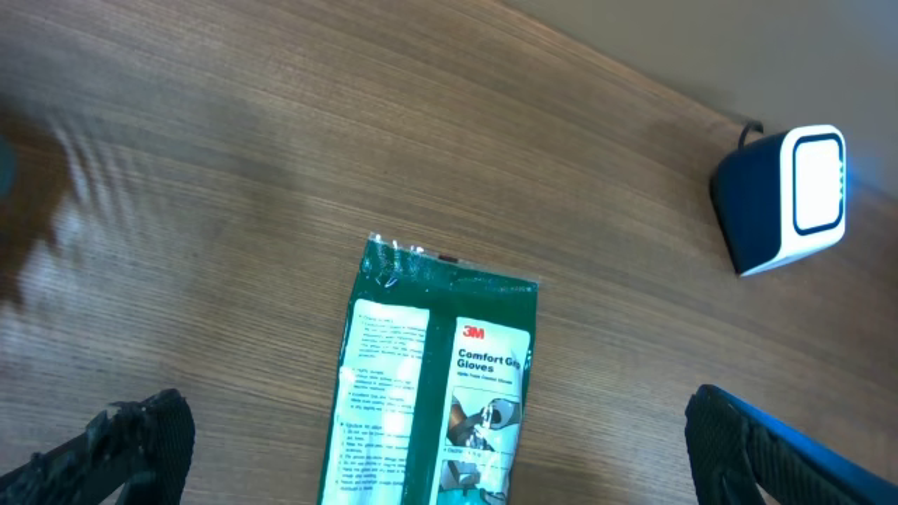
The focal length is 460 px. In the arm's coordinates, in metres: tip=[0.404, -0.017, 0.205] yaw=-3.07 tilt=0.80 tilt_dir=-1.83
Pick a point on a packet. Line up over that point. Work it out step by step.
Packet: at (441, 316)
Where the gripper would land: (340, 394)
Error right in the picture ≈ 0.065 m
Error up in the picture ≈ 0.053 m
Picture right, in the arm's axes = (cos(yaw), sin(yaw)) = (cos(-3.07), sin(-3.07)) = (-0.997, -0.072)
Picture up, in the arm's axes = (-sin(yaw), cos(yaw)) = (0.072, -0.997)
Move = error right × picture right + error up × picture up = 0.065 × (-0.997, -0.072) + 0.053 × (0.072, -0.997) = (-0.061, -0.058) m
Goal = tip + move = (0.404, -0.017) + (-0.061, -0.058) = (0.343, -0.075) m
Distance to move = √((-0.061)² + (-0.058)²) = 0.084 m
Lined up before moving (within 0.02 m)? 0.084 ≥ 0.02, so no
